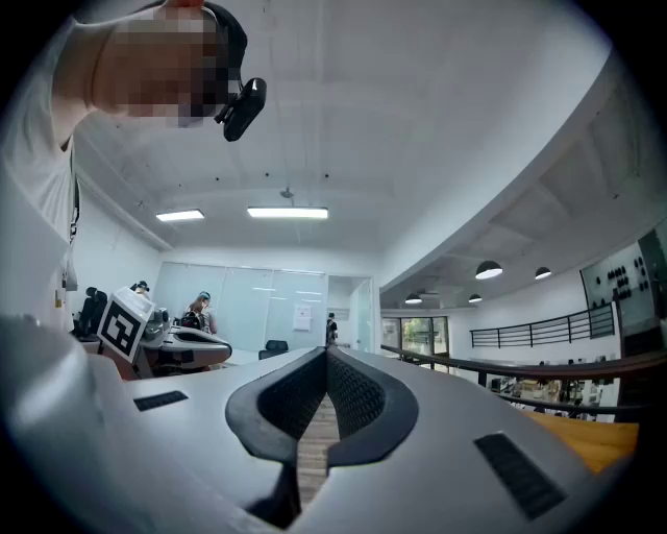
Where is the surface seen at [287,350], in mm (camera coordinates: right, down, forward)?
(-693, 1296, 2259)

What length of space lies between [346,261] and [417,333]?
5.184m

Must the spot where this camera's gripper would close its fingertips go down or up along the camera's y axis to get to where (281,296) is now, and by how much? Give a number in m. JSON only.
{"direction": "down", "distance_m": 0.504}

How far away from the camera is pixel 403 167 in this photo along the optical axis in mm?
2120

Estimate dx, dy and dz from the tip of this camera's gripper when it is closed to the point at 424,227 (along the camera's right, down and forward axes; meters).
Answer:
(1.164, -0.553, 1.660)

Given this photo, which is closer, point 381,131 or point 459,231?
point 459,231

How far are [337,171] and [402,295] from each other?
4.848m

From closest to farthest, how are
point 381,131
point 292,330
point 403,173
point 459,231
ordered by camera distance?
point 459,231 < point 381,131 < point 403,173 < point 292,330

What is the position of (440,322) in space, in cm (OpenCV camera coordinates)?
(490.3, 246.7, 609.6)

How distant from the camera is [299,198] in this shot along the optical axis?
2962 mm

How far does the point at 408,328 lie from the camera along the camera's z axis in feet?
19.767

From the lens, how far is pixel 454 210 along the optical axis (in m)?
1.232

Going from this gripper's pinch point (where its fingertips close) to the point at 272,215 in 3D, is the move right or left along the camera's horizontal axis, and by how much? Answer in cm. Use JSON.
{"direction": "left", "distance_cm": 88.0}

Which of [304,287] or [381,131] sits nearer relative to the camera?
[381,131]

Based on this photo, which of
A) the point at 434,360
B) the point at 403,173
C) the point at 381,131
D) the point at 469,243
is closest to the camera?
the point at 434,360

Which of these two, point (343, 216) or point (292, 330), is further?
point (343, 216)

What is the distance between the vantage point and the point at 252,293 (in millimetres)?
2946

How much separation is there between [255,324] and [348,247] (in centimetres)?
244.4

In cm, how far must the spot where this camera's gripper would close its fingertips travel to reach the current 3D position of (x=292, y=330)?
296.9

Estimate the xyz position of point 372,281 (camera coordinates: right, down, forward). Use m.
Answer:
(0.839, 0.266, 3.159)

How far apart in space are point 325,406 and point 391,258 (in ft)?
9.135

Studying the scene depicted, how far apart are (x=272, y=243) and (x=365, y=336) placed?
2.827 m

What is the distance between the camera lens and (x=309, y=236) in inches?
134.67

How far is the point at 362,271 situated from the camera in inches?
126.52

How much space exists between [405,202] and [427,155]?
78.3 centimetres

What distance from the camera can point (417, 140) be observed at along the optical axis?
1.661 m

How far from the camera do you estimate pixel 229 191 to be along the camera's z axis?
2.652 meters
